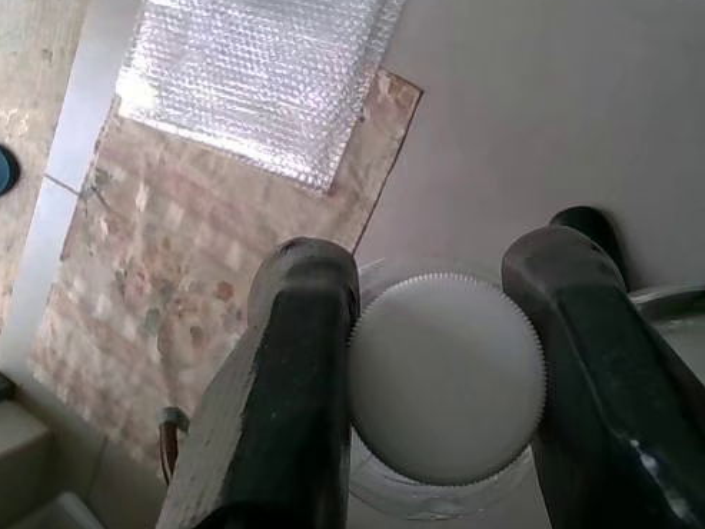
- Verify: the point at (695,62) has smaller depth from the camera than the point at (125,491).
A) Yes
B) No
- A)
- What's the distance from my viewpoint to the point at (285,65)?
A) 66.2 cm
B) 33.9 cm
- A)
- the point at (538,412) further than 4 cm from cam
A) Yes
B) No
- A)
